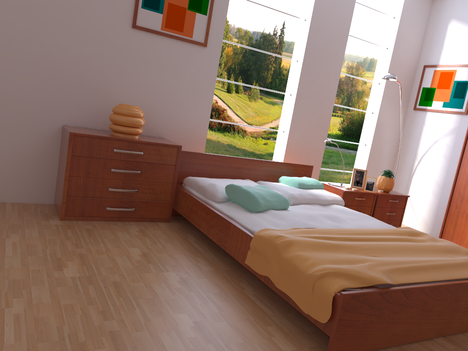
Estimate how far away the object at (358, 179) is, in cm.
390.4
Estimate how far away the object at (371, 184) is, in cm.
384.3
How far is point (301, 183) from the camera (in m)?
3.608
